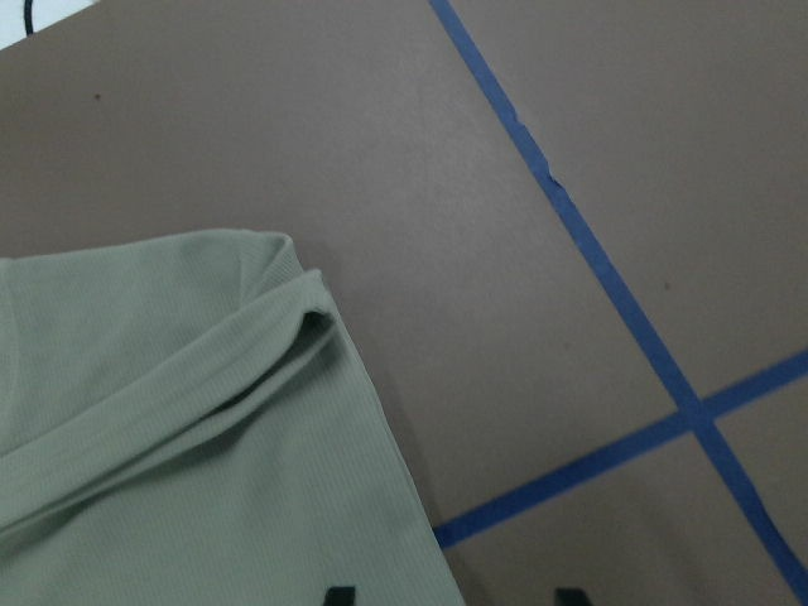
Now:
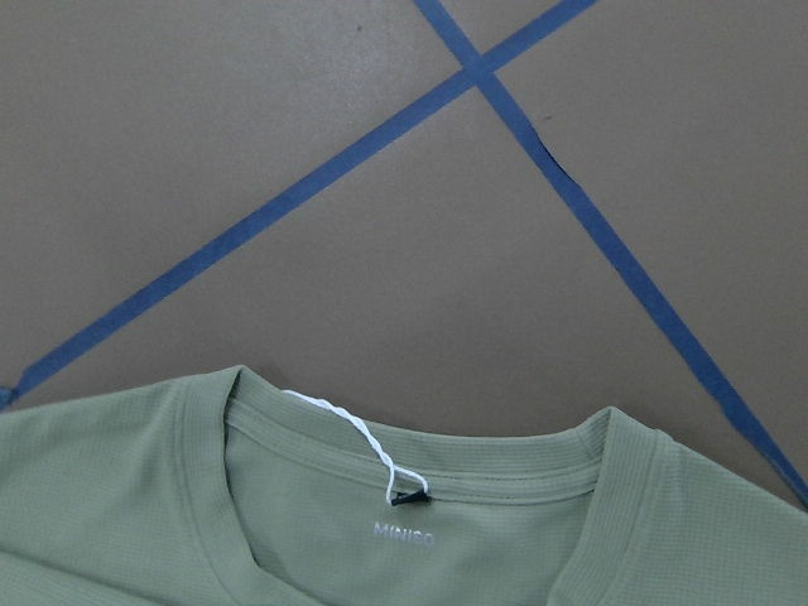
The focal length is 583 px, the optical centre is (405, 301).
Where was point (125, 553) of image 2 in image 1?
out of view
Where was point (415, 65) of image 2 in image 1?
[626, 396]
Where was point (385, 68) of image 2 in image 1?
[592, 394]
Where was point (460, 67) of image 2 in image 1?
[675, 407]
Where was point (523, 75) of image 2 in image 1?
[747, 429]
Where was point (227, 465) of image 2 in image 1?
out of view
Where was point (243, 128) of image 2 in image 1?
[434, 432]
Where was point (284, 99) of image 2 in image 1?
[481, 408]
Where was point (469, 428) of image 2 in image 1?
out of view
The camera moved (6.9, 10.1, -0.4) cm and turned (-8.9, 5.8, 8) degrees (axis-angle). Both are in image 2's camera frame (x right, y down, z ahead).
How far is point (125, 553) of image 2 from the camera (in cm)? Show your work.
Same point in image 1: out of view, so can't triangulate
Depth ≈ 25.5 cm
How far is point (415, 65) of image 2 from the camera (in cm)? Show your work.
Same point in image 1: (626, 396)
Lens distortion: small
Without the rotation = (626, 396) rotated by (8.9, -5.8, -8) degrees = (564, 277)
Shift in y = 277 - 65 = 212 px
Pixels from centre = 277 - 301 = -24 px
Depth = (focal length × move down - pixels from centre × move ahead) / shift = (583 × 10.1 - (-24) × (-0.4)) / 212 = (5888.3 - 9.6) / 212 = 5878.7 / 212 = 27.7 cm
